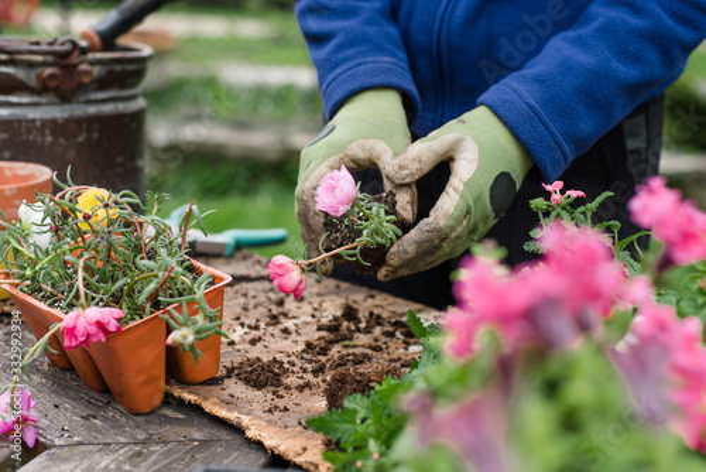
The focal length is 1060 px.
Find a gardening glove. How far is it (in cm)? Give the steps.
Location: (355, 151)
Endpoints: (304, 242), (396, 91)
Span in pixels = √((396 - 304)² + (242 - 91)²) = 177 px
Real span ≈ 17.0 cm
Distance = focal length × real span / span in pixels = 1060 × 17.0 / 177 = 101.8 cm
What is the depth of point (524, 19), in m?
1.113
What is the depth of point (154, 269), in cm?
83.5
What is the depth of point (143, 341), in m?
0.841
